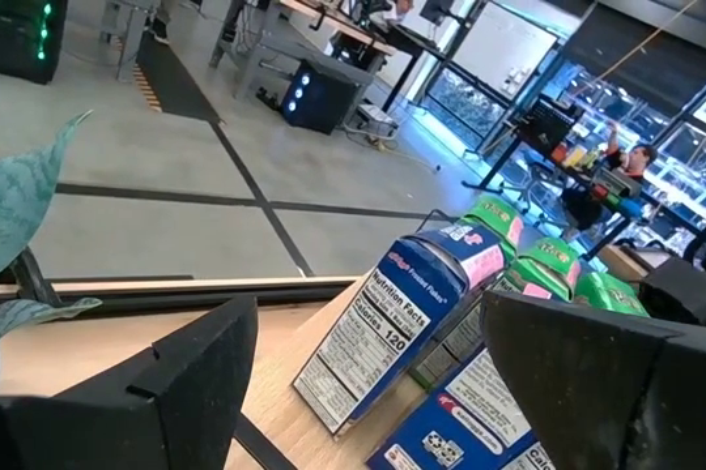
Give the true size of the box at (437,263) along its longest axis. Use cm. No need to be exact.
14cm.

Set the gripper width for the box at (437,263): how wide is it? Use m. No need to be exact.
0.04m.

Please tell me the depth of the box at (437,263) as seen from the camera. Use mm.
194mm.

